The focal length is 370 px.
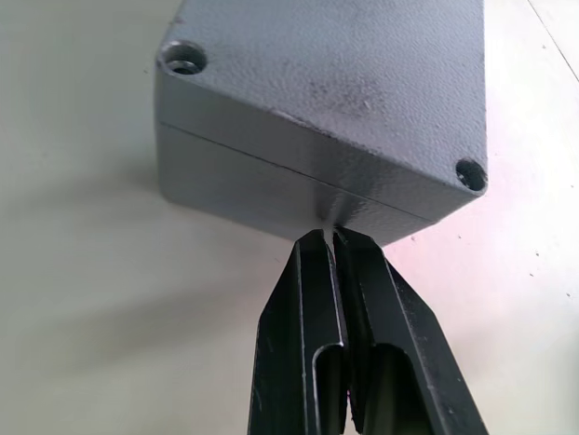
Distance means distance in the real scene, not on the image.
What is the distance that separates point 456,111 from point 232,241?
0.070m

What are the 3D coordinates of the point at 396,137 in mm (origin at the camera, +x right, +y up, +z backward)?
(21, 16, -73)

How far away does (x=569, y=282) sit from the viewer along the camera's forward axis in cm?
16.0

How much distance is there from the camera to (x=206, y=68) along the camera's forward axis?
0.064m

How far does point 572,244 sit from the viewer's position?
16.8 cm

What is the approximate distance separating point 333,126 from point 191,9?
34mm

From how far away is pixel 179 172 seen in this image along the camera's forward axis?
0.091 meters

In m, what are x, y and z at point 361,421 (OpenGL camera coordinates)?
(0.013, -0.036, -0.066)

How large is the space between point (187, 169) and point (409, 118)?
51 mm

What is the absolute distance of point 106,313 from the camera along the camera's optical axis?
9.9 cm

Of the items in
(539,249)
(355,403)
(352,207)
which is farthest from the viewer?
(539,249)

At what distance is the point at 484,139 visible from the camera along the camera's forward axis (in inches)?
3.31

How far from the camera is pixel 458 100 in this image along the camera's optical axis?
8.5 centimetres

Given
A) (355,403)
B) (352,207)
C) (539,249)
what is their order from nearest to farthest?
(355,403) → (352,207) → (539,249)

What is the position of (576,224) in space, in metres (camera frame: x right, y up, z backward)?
(0.137, -0.003, -0.173)

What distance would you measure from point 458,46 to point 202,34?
0.212 feet

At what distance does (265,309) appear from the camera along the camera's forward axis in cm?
7.0

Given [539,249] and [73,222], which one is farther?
[539,249]

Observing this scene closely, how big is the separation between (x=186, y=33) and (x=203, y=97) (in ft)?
0.041

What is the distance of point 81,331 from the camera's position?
9.6cm

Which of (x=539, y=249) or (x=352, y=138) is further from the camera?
(x=539, y=249)

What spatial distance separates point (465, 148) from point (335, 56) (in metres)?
0.035

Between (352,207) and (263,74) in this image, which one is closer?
(263,74)
